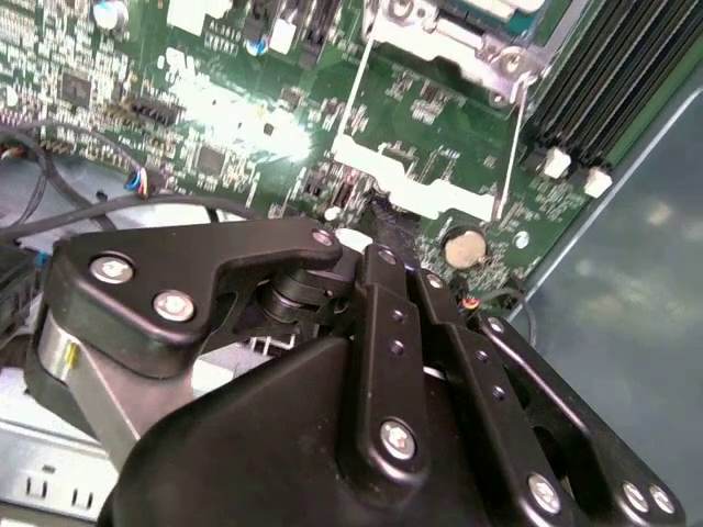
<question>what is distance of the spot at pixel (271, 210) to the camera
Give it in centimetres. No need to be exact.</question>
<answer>20 cm</answer>
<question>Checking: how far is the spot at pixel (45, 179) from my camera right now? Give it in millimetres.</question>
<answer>190 mm</answer>
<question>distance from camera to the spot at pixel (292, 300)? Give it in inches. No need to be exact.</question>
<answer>4 in</answer>
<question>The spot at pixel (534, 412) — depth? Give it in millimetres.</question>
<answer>104 mm</answer>
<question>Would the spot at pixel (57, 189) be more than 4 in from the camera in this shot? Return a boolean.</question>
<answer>True</answer>
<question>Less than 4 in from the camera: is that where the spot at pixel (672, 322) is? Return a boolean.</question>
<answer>False</answer>
